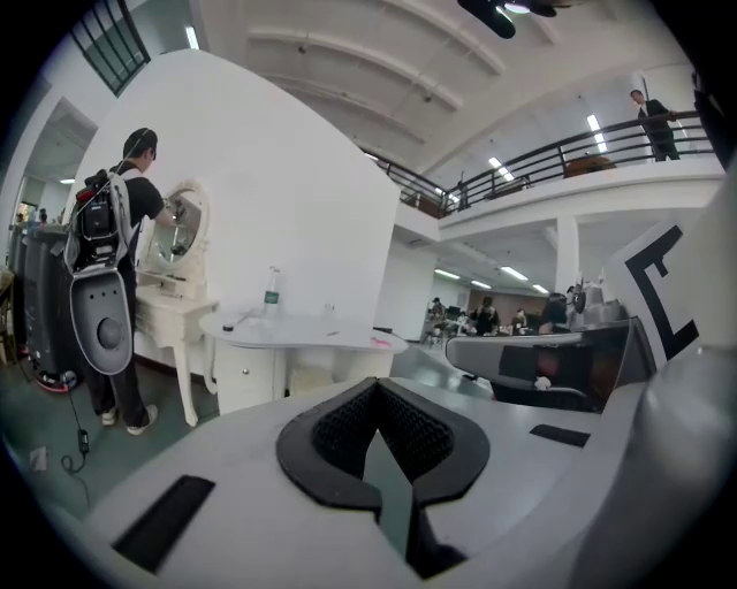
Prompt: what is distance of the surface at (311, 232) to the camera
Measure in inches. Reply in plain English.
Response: From the lens, the surface at (311, 232) is about 45.9 inches away.

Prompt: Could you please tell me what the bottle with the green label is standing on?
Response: The white table with a rounded top

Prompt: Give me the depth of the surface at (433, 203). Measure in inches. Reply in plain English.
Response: The depth at the surface at (433, 203) is 123.4 inches.

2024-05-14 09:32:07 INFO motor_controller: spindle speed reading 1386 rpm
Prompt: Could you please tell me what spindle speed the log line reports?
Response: 1386 rpm

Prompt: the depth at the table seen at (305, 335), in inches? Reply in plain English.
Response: The z-distance from the camera to the table seen at (305, 335) is 32.7 inches.

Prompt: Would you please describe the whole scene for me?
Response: A wide, fisheye view shows a bright indoor space with white walls and a green floor, with a grey and black gripper in the foreground. On the left, a person in dark clothes wearing a backpack faces a white dressing table with an oval mirror. Further back, more people can be seen at the lower level, and someone stands by the railing of an upper balcony.

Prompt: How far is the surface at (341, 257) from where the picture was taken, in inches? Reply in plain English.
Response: The surface at (341, 257) is at a depth of 49.9 inches.

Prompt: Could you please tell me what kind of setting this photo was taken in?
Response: A large indoor hall with an upper balcony

